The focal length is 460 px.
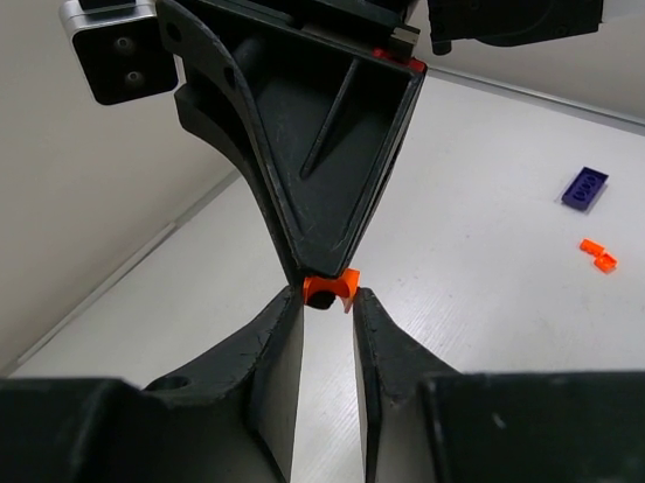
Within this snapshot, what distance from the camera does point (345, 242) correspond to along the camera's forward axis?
13.8 cm

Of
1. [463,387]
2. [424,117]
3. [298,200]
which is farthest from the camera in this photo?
[424,117]

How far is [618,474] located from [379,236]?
525 millimetres

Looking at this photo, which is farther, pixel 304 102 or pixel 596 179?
pixel 596 179

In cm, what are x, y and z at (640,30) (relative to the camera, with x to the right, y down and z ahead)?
(42.3, -28.0, 58.4)

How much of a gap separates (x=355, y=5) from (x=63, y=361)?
49.9 cm

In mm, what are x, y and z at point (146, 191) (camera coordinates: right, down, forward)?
(-223, -63, 593)

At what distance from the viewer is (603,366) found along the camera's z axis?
0.41 metres

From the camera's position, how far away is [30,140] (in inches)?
17.87

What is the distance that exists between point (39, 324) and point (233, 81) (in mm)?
508

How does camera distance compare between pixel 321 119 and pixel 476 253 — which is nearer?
pixel 321 119

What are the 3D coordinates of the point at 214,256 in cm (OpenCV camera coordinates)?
(-13.3, 1.8, 57.1)

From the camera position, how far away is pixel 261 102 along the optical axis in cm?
16.0

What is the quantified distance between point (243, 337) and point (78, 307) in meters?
0.53

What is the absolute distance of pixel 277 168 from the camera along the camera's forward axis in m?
0.15

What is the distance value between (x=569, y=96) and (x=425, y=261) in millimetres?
414

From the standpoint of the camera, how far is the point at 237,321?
50.5cm

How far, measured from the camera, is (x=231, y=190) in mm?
643

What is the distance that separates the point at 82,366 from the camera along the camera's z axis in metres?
0.50

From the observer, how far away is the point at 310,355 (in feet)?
1.53

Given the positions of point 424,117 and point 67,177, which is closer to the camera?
point 67,177

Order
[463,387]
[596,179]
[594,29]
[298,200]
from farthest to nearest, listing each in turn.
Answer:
[596,179]
[594,29]
[298,200]
[463,387]

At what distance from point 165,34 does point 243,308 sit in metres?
0.38
